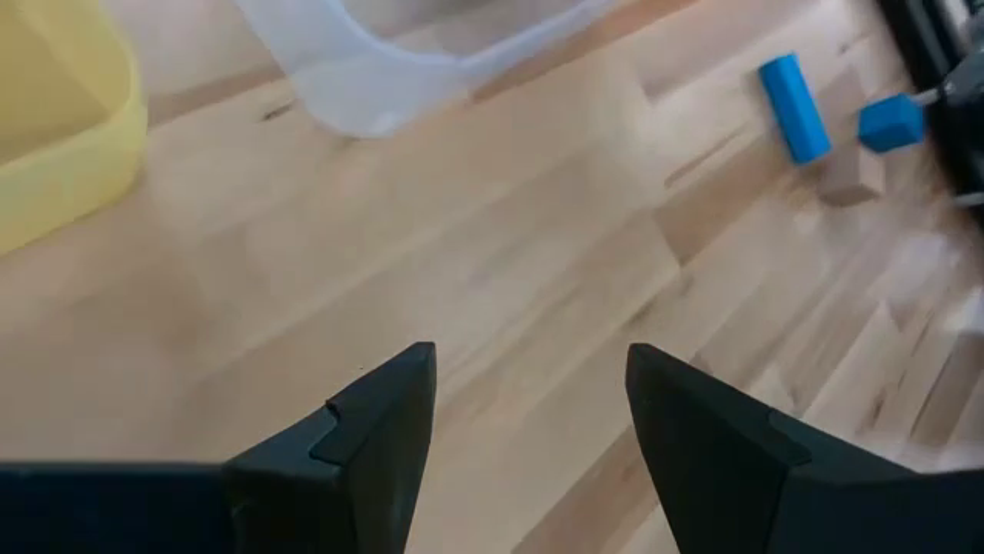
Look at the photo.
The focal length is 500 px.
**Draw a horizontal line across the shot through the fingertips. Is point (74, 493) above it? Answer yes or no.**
No

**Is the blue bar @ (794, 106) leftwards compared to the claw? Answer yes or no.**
No

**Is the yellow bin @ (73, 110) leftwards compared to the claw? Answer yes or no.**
Yes

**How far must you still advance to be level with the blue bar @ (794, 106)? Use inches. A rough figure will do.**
10 inches

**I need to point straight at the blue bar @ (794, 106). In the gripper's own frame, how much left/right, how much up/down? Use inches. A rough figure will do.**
8 inches right and 2 inches up

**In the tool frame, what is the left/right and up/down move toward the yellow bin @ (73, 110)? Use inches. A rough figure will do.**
6 inches left and 2 inches up

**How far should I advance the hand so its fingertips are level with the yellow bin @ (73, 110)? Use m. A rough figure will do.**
0.08 metres

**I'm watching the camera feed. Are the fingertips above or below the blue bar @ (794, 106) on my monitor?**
Below

